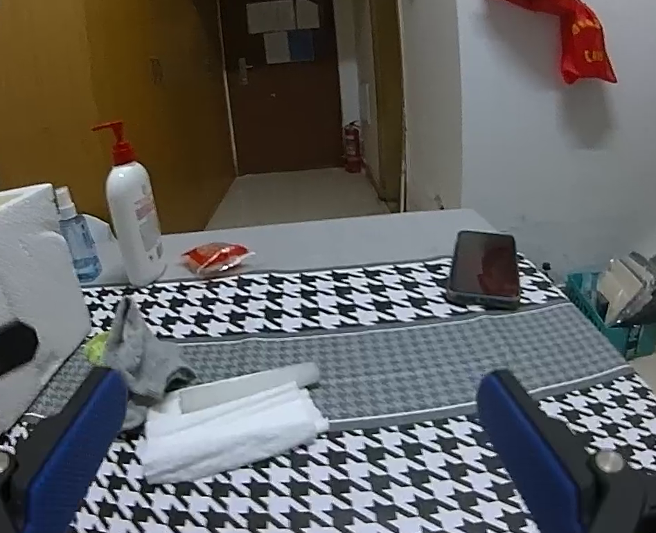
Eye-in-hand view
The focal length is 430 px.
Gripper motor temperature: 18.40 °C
How far does the folded white towel at (x=231, y=432) lie from the point of view of this shot, in centimetres?
26.1 centimetres
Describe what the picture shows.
Two blue-padded gripper fingers reach over a table with a houndstooth cloth, holding a folded white cloth, a crumpled grey cloth, a phone, a red packet and two bottles, with a brown door in the background.
Tell me the distance from the viewpoint to the red snack packet at (x=217, y=256). In centimetres, please.
48.8 centimetres
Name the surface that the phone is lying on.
A table with a black-and-white houndstooth cloth
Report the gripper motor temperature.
18.40 °C
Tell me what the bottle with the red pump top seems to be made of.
Plastic
